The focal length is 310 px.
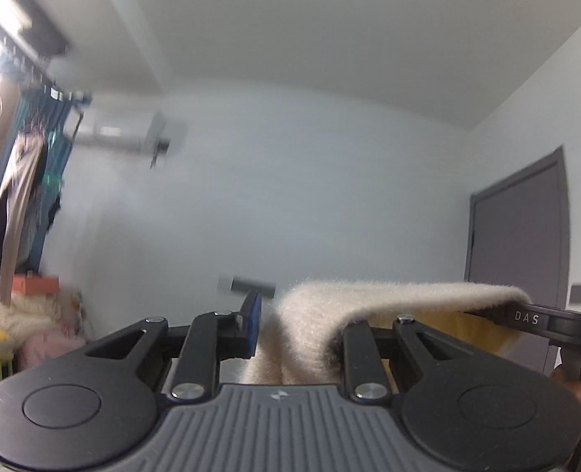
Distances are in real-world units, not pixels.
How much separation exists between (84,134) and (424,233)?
2.539 metres

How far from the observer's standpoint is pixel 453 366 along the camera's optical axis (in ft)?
0.216

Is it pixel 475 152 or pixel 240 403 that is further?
pixel 475 152

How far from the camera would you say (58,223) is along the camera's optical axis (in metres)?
1.911

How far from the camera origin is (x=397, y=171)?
6.730ft

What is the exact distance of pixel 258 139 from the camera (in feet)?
6.724

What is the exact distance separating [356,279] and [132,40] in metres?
1.998

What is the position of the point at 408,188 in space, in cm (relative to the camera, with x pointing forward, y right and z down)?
(203.5, 82.4, -32.4)

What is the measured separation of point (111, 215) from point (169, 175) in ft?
1.705

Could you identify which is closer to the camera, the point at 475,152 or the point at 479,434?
the point at 479,434

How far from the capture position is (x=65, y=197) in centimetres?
194.5

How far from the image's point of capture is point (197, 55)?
5.584 feet

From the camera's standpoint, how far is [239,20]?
4.505 ft

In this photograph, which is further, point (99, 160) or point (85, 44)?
point (99, 160)

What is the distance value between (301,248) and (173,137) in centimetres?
119.9

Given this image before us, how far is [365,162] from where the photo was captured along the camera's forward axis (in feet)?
6.730

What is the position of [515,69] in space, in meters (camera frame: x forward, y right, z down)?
(1.231, 1.302, -0.936)

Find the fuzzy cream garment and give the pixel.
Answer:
[385,298]
